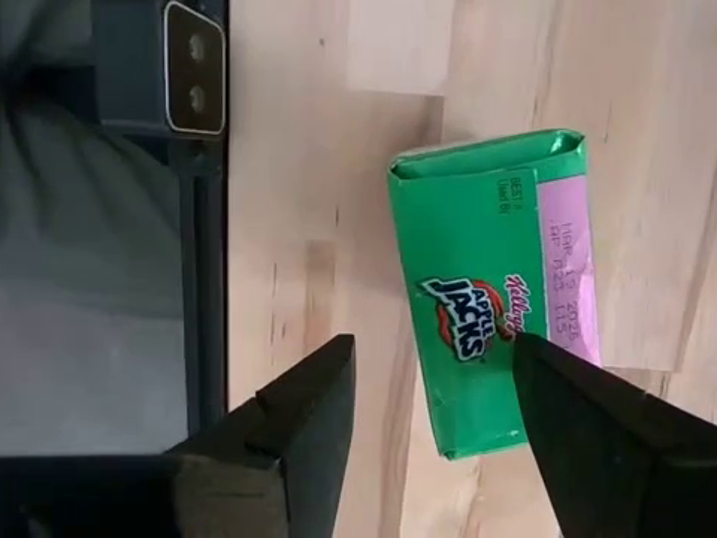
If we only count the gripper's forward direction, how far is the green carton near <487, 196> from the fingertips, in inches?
0.3 inches
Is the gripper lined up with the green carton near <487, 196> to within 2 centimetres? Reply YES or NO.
NO
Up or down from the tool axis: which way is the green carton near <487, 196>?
up
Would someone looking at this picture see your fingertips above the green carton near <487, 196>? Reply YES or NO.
NO
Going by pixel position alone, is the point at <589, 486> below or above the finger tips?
below
